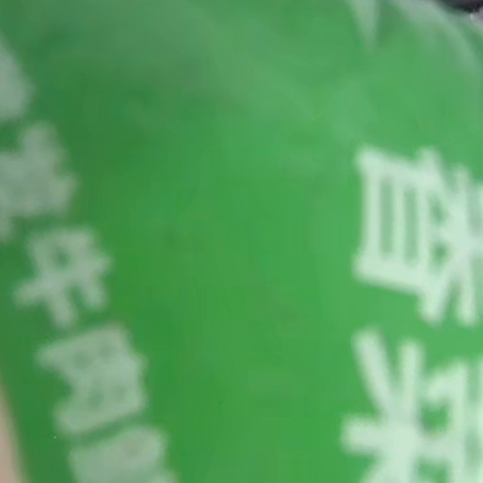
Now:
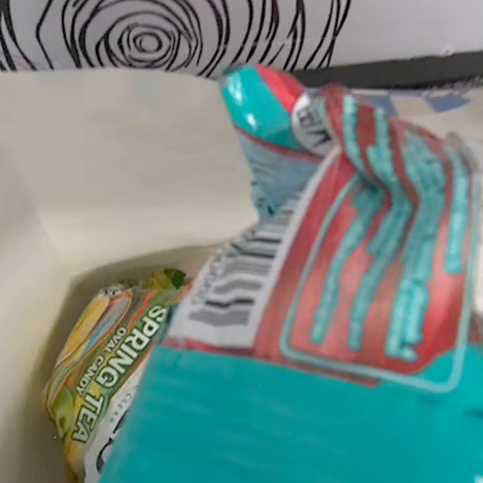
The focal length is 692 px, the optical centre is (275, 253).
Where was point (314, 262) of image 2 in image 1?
moved
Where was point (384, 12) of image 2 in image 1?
out of view
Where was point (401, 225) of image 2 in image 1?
moved
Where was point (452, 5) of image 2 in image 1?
out of view
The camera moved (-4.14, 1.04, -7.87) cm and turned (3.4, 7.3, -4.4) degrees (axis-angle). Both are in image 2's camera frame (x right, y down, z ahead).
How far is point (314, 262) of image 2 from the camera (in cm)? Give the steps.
Same point in image 1: it moved, so can't triangulate
Depth ≈ 8.8 cm
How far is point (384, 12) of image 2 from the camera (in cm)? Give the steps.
Same point in image 1: out of view, so can't triangulate
Depth ≈ 52.3 cm
